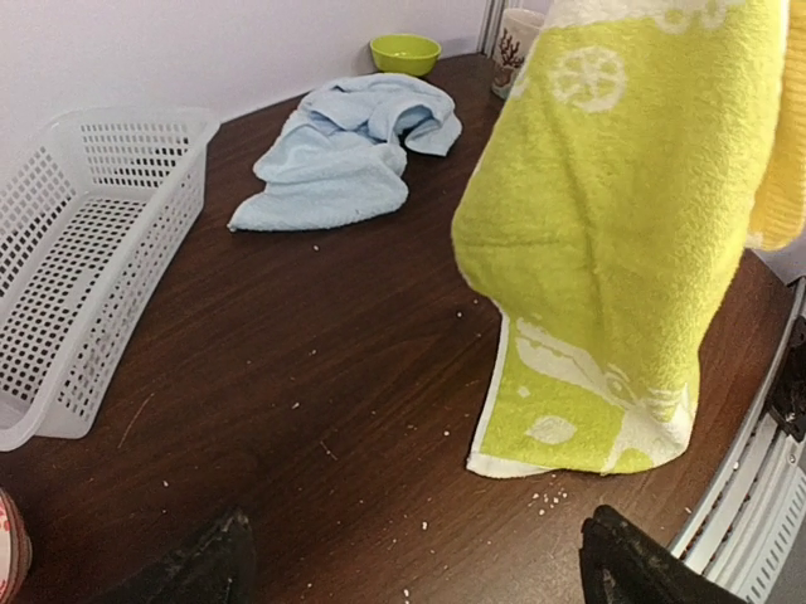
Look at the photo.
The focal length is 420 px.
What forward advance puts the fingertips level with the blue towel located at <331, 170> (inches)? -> 14.4 in
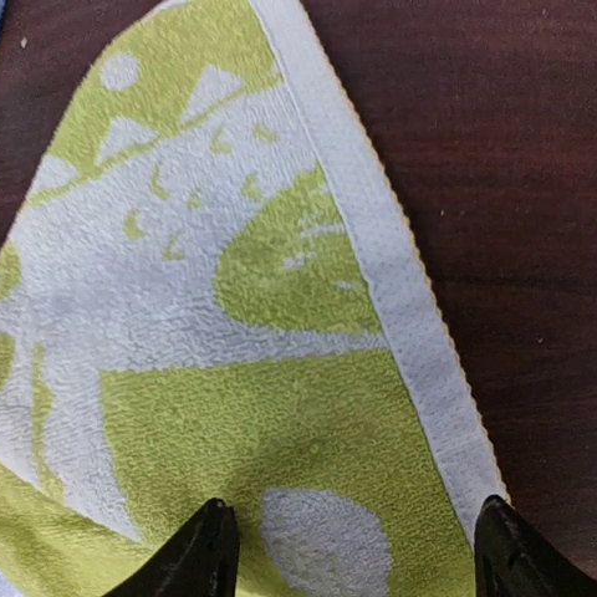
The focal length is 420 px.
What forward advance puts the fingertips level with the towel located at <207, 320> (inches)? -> 1.2 in
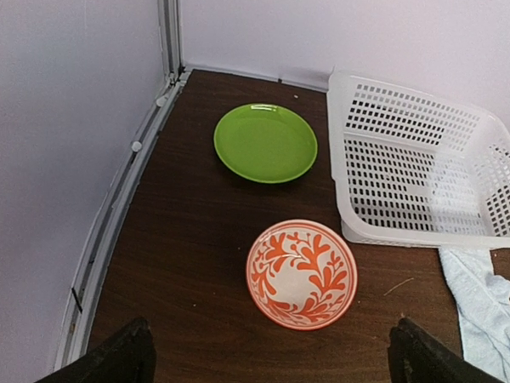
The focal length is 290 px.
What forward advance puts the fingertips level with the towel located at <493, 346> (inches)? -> 4.3 in
